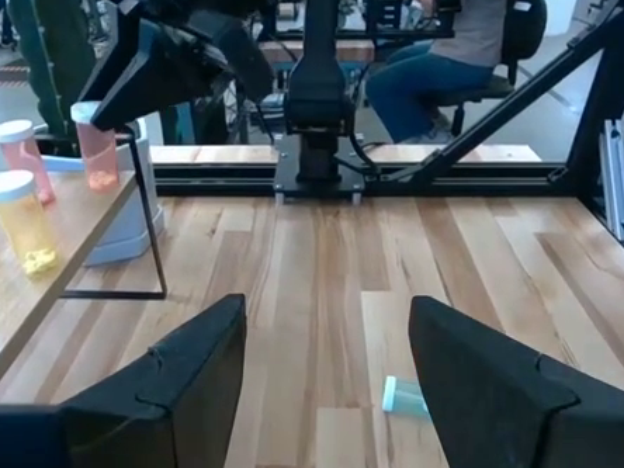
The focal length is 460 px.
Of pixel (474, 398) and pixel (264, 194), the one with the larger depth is pixel (264, 194).
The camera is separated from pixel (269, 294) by 19 in.
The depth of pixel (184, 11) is 12 in.
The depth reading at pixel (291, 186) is 25 in.
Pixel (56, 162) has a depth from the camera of 17 in.
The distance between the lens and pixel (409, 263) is 21 in.
